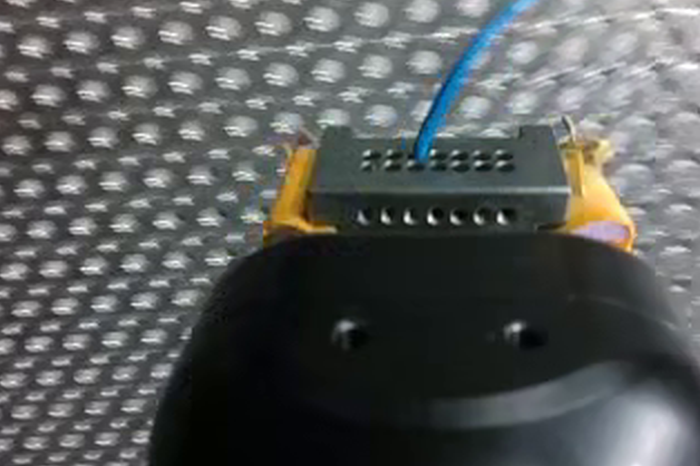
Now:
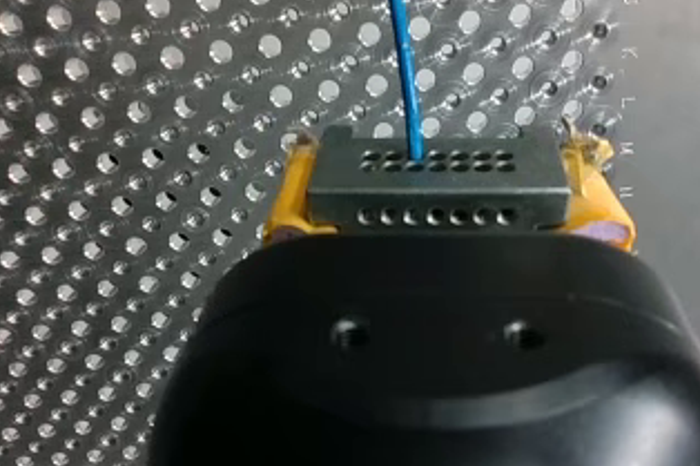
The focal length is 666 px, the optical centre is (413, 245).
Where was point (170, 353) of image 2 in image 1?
hidden
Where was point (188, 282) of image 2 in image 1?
hidden
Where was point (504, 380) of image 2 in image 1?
on the gripper
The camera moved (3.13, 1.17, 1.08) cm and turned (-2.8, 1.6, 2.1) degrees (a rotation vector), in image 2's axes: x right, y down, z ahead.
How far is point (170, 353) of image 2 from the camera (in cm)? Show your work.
Same point in image 1: hidden, so can't triangulate
Depth by eye: about 33.8 cm
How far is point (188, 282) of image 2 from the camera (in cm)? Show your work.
Same point in image 1: hidden, so can't triangulate
Depth by eye: about 31.9 cm
